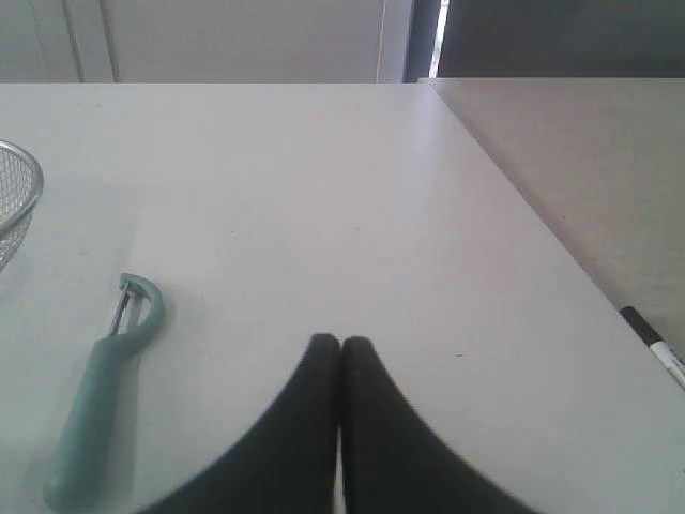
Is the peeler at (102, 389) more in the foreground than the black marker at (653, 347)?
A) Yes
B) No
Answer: A) Yes
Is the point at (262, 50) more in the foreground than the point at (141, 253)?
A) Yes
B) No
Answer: B) No
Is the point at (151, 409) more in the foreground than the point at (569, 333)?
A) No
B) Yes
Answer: B) Yes
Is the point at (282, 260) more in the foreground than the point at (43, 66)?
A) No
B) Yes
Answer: B) Yes
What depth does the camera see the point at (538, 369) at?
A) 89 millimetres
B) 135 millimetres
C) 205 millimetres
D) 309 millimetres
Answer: D) 309 millimetres
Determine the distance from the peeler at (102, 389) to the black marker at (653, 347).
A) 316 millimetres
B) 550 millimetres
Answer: A) 316 millimetres
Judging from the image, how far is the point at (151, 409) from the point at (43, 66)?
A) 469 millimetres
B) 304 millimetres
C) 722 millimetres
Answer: C) 722 millimetres
